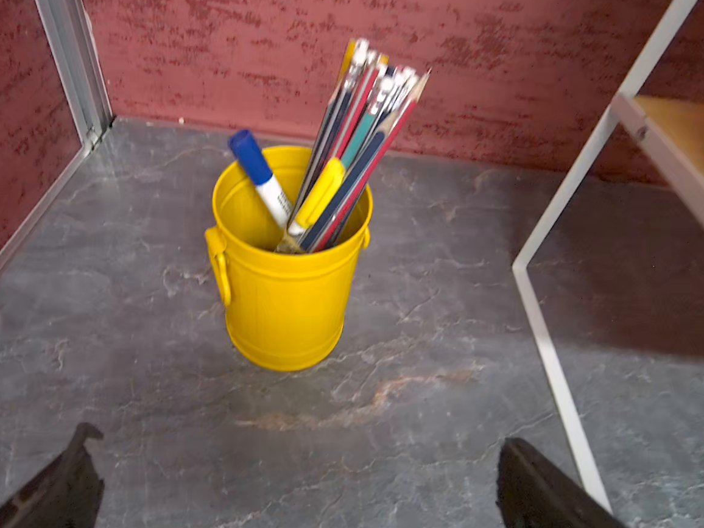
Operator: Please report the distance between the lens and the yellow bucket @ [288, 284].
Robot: Around 224 mm.
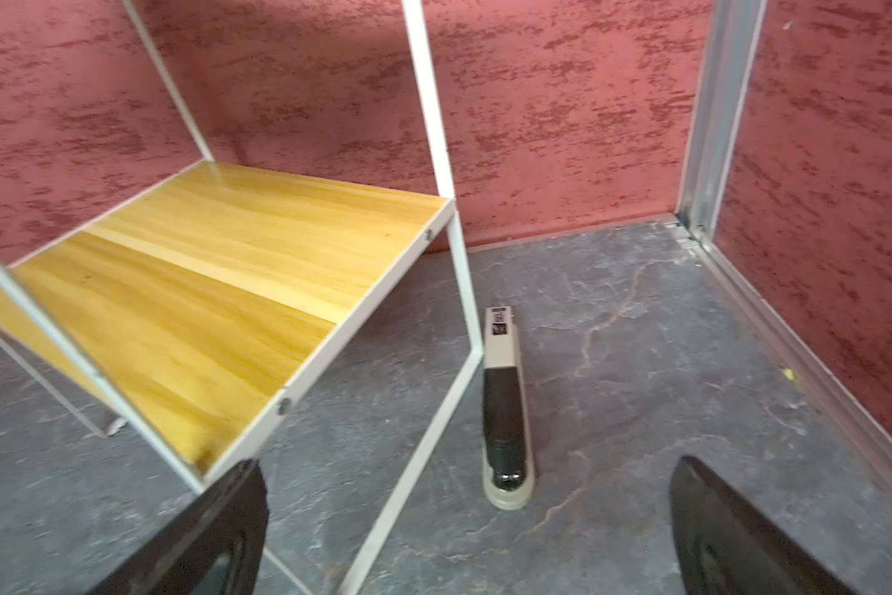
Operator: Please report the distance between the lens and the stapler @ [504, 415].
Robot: Around 277 mm.
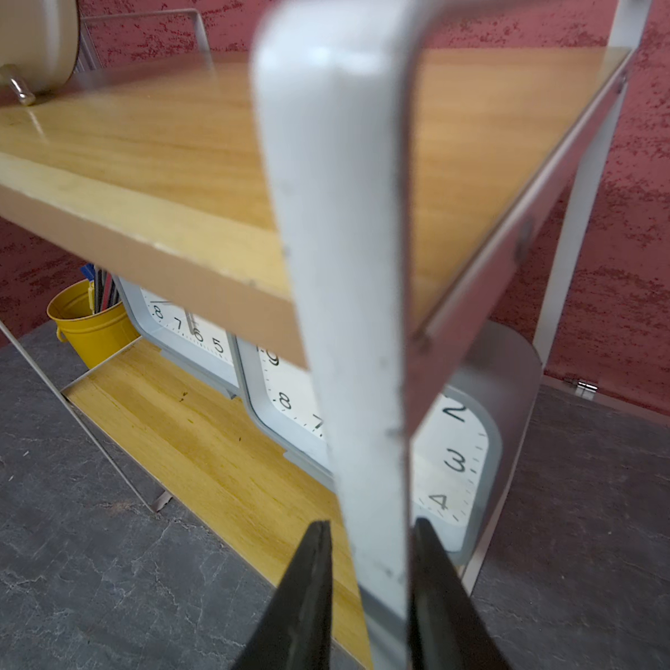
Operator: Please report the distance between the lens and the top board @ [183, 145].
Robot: Around 98 mm.
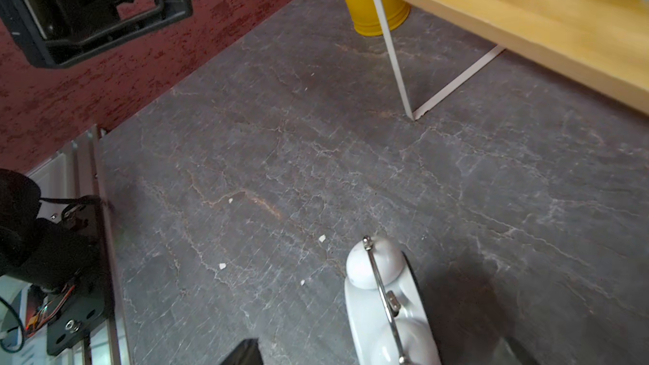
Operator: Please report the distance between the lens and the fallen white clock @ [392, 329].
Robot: Around 173 mm.
